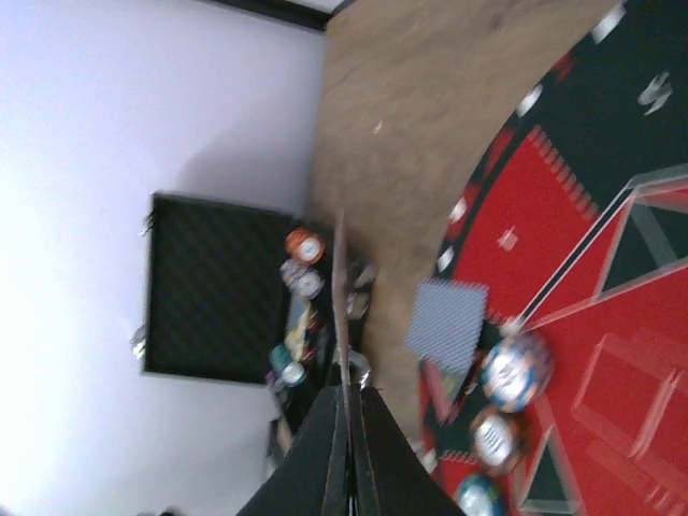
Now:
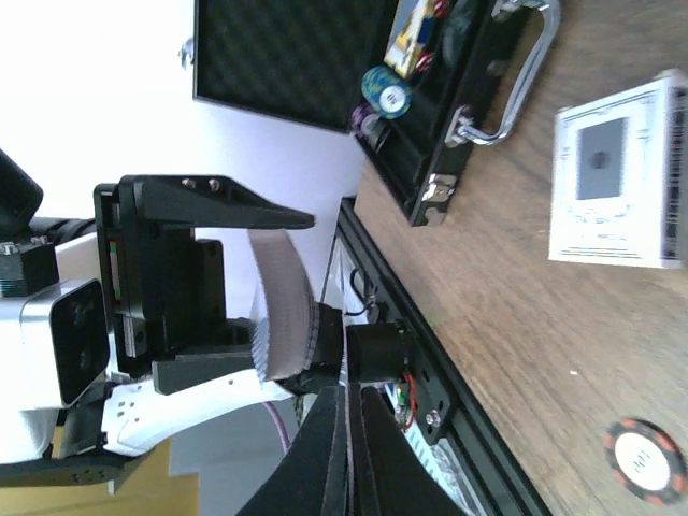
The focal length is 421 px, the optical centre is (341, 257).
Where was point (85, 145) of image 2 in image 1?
[46, 416]
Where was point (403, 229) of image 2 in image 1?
hidden
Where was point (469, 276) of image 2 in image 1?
out of view
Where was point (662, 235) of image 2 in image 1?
out of view
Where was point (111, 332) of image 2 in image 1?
out of view
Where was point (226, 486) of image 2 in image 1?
out of view
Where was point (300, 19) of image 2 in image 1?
[223, 315]
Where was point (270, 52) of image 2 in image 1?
[202, 336]
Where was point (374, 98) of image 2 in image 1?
[279, 372]
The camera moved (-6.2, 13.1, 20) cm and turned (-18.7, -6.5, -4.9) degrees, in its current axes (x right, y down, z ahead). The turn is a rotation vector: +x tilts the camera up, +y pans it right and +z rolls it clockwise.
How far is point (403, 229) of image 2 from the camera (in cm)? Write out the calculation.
In image 1: hidden, so can't triangulate
Depth: about 48.1 cm
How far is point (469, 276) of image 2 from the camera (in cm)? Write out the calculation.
In image 1: out of view, so can't triangulate
Depth: about 36.3 cm
